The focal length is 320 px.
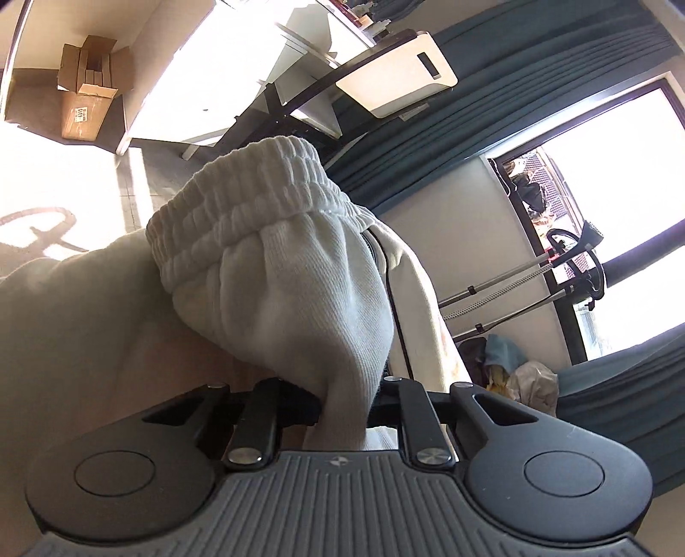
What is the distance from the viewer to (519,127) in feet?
3.891

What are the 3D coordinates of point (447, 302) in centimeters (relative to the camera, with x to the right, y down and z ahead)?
(48.7, 6.9, 139.1)

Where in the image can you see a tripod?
(513,282)

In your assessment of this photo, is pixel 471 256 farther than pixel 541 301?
Yes

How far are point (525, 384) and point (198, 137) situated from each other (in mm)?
1562

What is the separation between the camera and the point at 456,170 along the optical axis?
1.472 m

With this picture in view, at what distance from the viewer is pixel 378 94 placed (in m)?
0.937

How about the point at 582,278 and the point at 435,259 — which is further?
the point at 435,259

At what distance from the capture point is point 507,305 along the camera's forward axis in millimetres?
1455

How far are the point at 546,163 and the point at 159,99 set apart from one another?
1.801 metres

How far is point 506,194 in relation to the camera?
4.503 feet

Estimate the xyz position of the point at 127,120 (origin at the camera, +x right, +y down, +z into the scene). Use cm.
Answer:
(-62.9, -49.4, 70.7)

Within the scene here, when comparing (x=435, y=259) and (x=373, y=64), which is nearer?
(x=373, y=64)

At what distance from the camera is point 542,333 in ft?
4.556

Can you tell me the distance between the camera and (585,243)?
3.130ft

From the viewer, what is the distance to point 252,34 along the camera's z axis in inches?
23.65

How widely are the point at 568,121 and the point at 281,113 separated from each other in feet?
4.804

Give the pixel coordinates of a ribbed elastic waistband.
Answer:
[256,197]

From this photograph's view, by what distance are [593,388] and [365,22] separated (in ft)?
6.083
